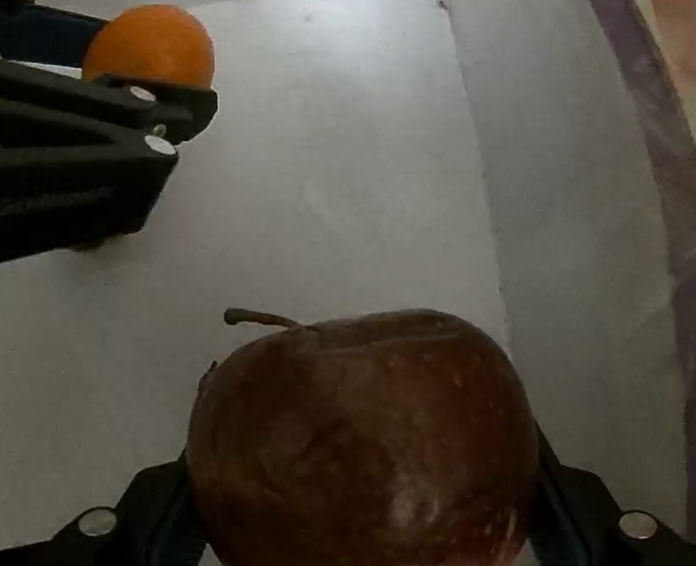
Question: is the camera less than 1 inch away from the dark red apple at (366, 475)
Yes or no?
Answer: no

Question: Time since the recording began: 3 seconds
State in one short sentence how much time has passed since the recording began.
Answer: 3 seconds have passed since the recording began.

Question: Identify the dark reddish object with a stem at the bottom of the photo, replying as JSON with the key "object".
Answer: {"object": "apple"}

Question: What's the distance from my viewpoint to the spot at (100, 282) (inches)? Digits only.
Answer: 8.1

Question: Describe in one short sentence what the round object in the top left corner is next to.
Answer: The round orange object is next to a black gripper.

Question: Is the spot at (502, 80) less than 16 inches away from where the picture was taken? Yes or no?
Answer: yes

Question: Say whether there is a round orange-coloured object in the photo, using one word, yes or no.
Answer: Yes

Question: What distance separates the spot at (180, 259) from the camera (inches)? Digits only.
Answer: 8.2

